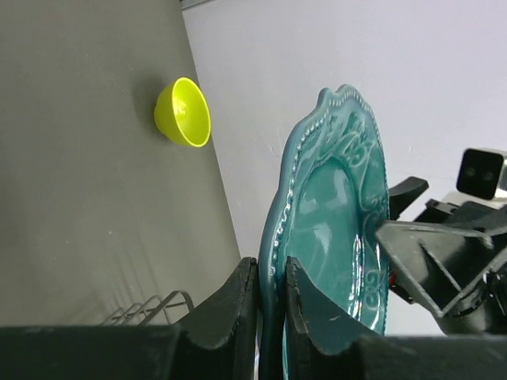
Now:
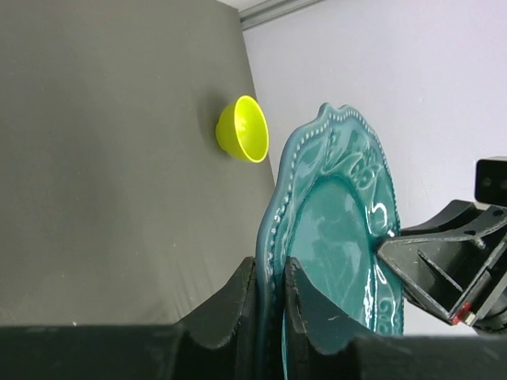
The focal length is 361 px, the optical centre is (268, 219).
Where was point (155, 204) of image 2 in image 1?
[87, 190]
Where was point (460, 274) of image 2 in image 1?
moved
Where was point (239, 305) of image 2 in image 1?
on the gripper
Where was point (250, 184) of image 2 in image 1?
[193, 170]
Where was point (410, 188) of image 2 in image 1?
hidden
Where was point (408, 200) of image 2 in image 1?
hidden
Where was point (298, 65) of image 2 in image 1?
[240, 49]
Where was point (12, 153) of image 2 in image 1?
out of view
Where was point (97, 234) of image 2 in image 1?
[19, 221]
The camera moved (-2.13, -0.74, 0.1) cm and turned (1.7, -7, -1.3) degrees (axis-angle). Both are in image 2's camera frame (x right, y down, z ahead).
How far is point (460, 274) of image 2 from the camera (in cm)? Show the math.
Match in image 1: it moved, so can't triangulate
Depth ≈ 27.3 cm
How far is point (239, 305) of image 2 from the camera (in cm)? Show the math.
Match in image 1: it moves with the camera, so can't triangulate
Depth ≈ 9.3 cm
